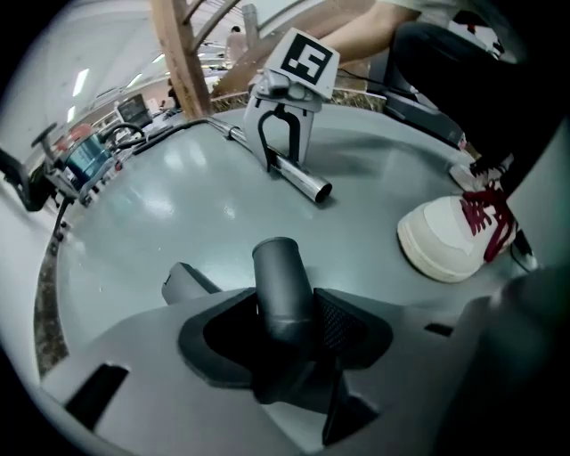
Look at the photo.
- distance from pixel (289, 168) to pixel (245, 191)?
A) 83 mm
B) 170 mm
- A
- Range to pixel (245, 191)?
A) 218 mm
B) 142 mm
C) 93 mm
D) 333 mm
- A
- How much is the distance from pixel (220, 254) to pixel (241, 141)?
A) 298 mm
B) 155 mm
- A
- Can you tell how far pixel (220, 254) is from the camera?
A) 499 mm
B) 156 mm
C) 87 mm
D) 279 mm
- B
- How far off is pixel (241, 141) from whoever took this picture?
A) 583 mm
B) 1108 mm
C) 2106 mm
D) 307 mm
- D
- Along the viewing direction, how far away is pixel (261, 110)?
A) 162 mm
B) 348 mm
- A
